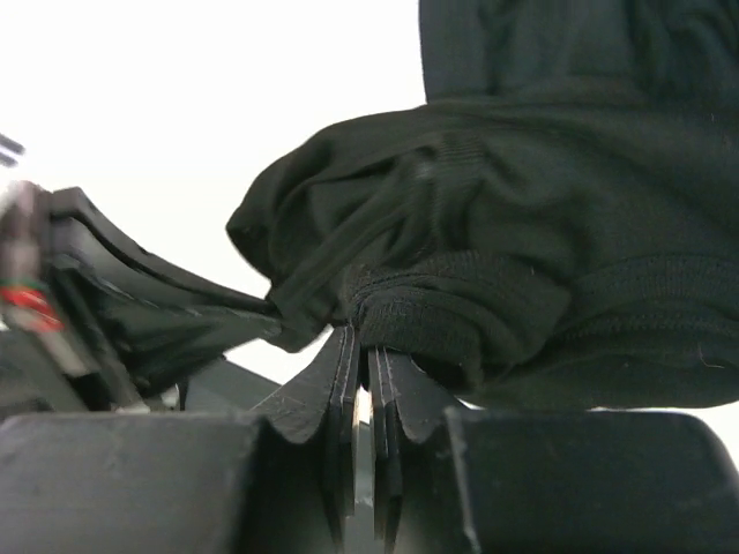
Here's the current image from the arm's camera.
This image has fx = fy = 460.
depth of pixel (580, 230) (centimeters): 16
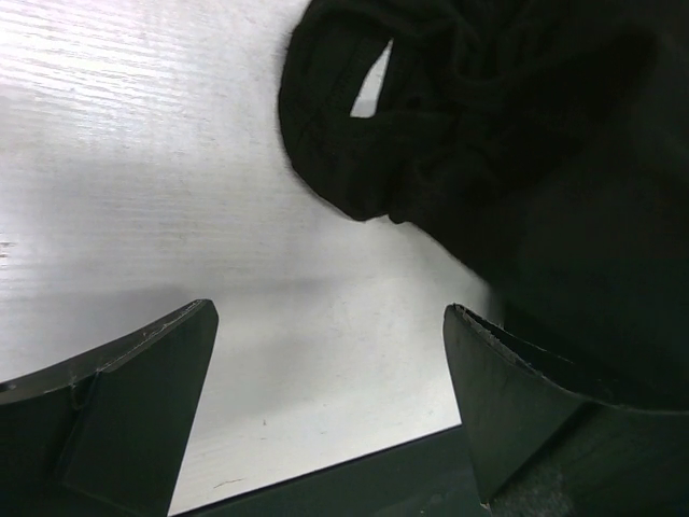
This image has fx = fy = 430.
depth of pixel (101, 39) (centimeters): 15
